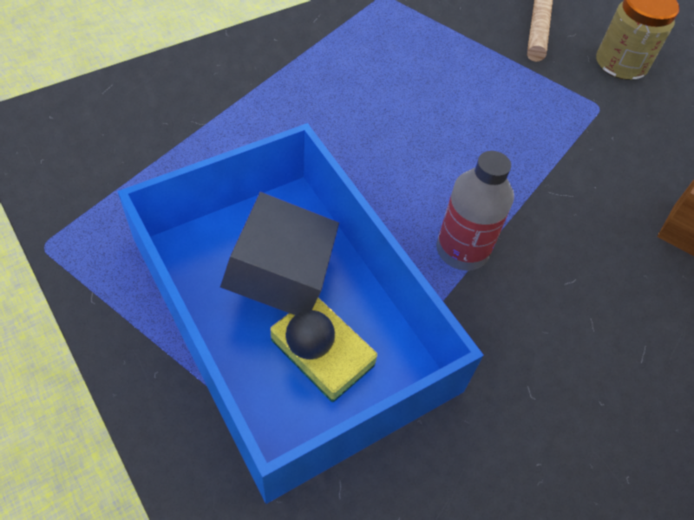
Q: I'd like the distance from the camera to the bottle at x=476, y=212. Measure in m. Answer in JSON.
A: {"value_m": 0.596}
Q: I'm trying to tell which is farther from the camera, the sponge at x=337, y=362 or the jar at x=636, y=36. Answer in JSON.
A: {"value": "jar"}
Q: please estimate depth for the surface at x=70, y=463
Measure in m. Answer in JSON.
A: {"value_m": 1.198}
Q: How far is the box at x=281, y=256 from where the picture was taken? Measure in m. Answer in JSON.
A: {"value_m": 0.572}
Q: How much more distant from the viewpoint is the surface at x=39, y=389 than the surface at x=304, y=380? Measure in m. Answer in JSON.
A: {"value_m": 0.687}
